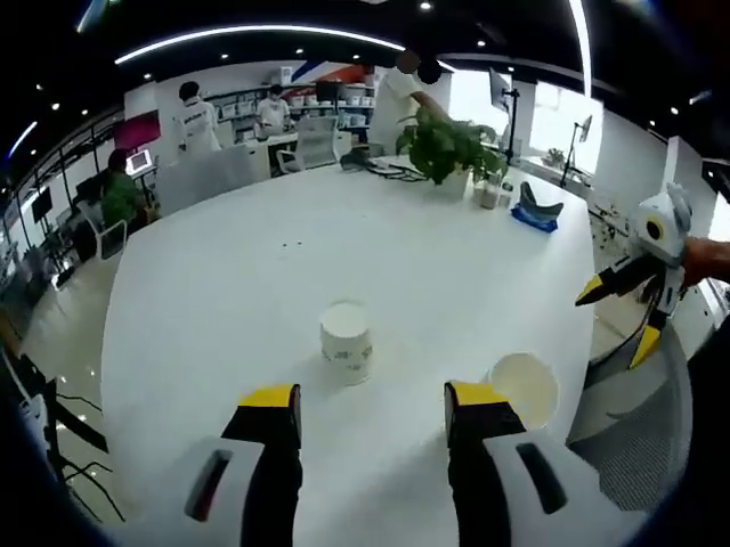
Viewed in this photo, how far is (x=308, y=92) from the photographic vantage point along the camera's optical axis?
3.98m

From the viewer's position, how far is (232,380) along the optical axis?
0.25 meters

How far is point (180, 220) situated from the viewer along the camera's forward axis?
64.1 cm

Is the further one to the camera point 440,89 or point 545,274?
point 440,89

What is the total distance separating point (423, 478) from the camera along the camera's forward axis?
0.18 m

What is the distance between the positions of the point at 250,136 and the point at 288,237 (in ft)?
14.96

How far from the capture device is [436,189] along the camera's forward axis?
85.9 cm

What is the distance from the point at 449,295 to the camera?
1.305 ft

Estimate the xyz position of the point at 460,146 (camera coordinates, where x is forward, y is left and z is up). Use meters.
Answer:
(0.633, -0.275, 0.391)

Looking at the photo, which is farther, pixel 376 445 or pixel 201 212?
pixel 201 212

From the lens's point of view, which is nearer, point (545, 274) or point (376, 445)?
point (376, 445)

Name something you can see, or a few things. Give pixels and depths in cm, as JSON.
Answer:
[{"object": "potted plant", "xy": [451, 146], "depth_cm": 62.5}, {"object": "single white paper cup", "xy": [346, 341], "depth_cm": 22.8}, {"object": "round white table", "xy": [285, 261], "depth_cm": 46.3}]

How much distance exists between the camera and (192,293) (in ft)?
1.22

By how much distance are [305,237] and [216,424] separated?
0.43 metres

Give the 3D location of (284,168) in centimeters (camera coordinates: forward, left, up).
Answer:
(219.3, 87.8, 107.9)

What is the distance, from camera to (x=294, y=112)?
12.876 feet

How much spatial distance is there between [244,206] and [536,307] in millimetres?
848

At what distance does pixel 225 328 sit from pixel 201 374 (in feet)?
0.29
